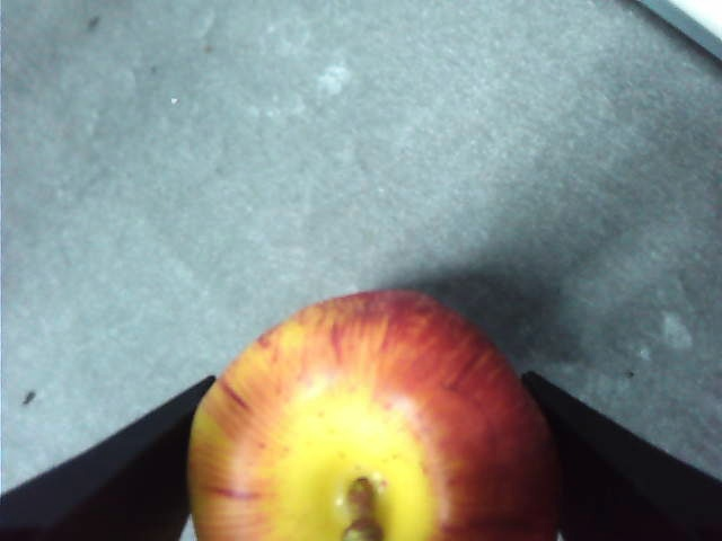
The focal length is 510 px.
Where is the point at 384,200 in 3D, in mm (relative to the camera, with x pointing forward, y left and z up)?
(149, -4, 20)

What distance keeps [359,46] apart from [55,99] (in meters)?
0.098

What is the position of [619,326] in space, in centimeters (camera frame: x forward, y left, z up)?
(13.8, -6.7, -1.6)

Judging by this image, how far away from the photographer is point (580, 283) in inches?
5.53

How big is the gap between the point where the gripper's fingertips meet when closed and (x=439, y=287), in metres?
0.037

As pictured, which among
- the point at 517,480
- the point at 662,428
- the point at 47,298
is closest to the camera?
the point at 517,480

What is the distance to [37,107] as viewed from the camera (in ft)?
0.536

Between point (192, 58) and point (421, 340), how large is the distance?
0.417 feet

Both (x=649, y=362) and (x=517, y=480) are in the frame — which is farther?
(x=649, y=362)

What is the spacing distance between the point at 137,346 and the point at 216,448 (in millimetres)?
80

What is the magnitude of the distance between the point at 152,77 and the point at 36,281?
72 millimetres

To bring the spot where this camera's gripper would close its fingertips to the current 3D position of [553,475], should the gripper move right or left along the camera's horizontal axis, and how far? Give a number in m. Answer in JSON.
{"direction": "right", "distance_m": 0.029}

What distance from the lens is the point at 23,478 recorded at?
0.488ft

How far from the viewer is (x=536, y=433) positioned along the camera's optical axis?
0.277 ft

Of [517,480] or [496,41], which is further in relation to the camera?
[496,41]

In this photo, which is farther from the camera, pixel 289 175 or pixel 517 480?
pixel 289 175

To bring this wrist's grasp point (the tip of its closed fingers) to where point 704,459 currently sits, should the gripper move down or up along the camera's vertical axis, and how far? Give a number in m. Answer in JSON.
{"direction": "down", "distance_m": 0.020}

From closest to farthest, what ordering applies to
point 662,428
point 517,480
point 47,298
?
point 517,480
point 662,428
point 47,298

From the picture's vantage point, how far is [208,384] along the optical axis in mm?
116

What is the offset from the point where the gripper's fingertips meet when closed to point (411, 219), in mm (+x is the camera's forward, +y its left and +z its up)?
(24, -11, 44)

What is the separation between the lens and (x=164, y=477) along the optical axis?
0.094m

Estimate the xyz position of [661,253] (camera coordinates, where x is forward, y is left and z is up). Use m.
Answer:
(0.139, -0.079, 0.004)

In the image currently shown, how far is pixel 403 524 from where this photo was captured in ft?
0.251

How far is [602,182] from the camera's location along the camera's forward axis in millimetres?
143

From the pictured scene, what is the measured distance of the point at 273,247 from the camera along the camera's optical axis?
0.150 m

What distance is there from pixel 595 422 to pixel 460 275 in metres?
0.057

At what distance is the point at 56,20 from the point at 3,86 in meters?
0.028
